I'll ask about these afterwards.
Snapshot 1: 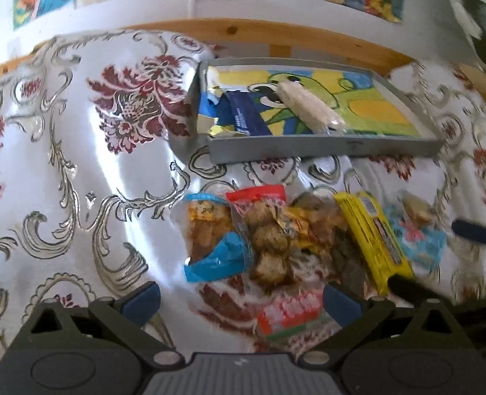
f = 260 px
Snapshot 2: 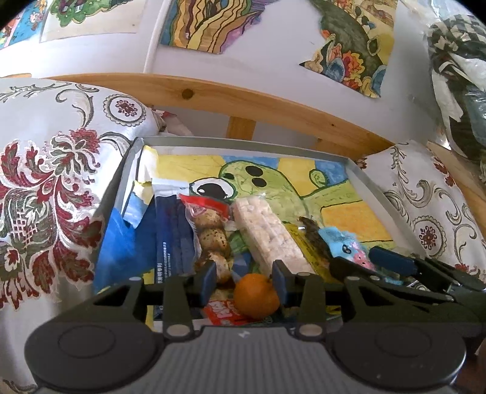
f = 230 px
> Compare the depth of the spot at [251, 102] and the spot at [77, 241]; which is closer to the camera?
spot at [77, 241]
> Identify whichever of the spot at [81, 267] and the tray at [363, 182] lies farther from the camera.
tray at [363, 182]
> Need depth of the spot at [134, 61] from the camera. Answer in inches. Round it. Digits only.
13
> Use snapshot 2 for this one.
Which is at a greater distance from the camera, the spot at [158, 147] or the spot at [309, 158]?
spot at [309, 158]
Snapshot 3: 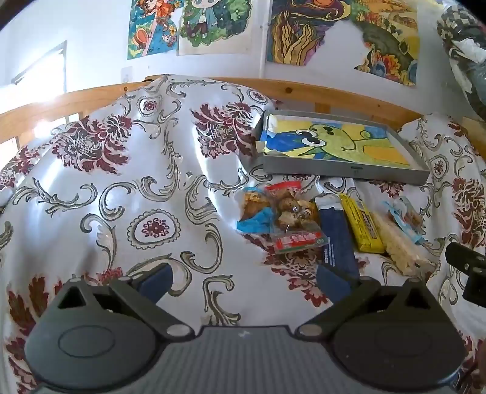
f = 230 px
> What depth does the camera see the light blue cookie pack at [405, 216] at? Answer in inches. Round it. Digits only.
11
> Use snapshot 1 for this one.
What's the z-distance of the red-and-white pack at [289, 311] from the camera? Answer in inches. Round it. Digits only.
7
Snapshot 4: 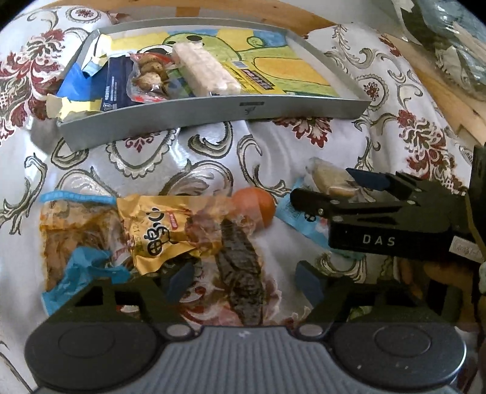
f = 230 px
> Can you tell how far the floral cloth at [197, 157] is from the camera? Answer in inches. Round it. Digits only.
7
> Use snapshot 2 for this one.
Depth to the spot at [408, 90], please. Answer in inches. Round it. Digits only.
18
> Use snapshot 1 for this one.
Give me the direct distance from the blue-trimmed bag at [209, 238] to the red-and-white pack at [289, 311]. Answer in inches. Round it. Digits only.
4
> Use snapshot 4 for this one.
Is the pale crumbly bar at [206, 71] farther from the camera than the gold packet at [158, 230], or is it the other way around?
pale crumbly bar
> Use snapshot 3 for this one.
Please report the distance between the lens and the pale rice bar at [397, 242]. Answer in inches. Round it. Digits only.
10
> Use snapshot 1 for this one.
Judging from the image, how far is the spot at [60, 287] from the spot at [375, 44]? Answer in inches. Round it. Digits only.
28
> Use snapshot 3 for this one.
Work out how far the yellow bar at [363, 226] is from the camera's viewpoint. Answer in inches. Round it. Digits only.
11
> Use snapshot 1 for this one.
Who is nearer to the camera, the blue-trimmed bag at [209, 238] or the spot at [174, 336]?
spot at [174, 336]
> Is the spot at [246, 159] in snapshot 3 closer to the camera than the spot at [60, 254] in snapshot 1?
No
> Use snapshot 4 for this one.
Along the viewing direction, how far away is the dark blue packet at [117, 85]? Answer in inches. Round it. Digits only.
7
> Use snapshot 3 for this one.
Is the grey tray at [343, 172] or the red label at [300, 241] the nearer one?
red label
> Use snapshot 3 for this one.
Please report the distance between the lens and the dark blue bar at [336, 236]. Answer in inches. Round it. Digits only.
10
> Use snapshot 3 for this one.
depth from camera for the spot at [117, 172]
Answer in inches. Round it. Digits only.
12
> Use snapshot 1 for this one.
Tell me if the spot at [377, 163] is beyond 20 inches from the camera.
No
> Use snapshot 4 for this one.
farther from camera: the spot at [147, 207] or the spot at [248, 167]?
spot at [248, 167]
